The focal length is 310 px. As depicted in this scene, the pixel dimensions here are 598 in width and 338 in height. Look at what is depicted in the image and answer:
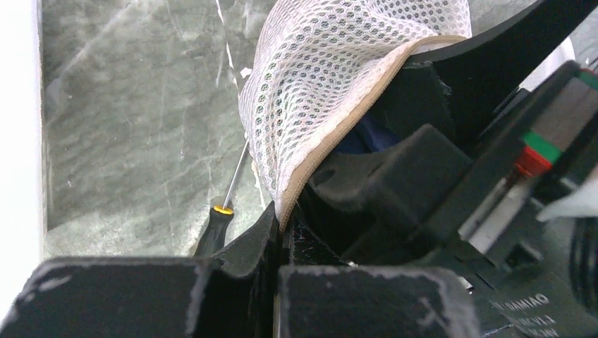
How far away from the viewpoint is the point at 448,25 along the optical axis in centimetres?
14.5

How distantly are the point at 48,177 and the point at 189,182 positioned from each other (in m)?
0.090

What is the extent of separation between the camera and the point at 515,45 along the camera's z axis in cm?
9.5

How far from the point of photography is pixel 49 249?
21.1cm

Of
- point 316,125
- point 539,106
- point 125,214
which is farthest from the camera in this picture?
point 125,214

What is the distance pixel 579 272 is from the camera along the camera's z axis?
0.257 feet

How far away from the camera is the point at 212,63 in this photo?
0.693ft

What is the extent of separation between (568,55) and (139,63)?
373mm

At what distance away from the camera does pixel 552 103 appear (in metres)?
0.075

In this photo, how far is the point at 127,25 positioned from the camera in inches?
7.62

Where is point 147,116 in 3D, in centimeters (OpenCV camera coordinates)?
(-10.4, -3.7, 20.8)

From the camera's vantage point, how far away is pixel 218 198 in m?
0.234

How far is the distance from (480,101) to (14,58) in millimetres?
165

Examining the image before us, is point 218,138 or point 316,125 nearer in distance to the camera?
point 316,125

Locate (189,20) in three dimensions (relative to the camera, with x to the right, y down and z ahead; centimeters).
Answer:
(-7.3, -10.0, 20.2)

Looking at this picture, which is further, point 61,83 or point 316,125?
point 61,83

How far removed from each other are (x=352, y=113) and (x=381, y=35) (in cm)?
4.9

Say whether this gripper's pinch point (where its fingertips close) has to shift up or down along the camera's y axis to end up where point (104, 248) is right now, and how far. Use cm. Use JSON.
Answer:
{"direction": "down", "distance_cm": 4.0}

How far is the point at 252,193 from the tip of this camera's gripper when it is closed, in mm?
95

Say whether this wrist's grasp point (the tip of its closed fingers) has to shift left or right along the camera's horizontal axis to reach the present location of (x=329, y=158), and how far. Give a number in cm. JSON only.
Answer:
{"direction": "right", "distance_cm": 1.8}

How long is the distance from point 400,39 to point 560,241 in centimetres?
10.6

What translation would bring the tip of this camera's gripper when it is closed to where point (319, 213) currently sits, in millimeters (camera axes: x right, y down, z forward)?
(14, -1, -31)

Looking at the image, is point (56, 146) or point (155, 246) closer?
point (56, 146)

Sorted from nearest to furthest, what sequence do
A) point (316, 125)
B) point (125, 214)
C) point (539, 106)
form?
point (539, 106), point (316, 125), point (125, 214)

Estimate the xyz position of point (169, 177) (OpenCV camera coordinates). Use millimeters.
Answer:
(-94, 5, 221)

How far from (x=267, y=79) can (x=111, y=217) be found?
0.533ft

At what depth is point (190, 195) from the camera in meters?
0.228
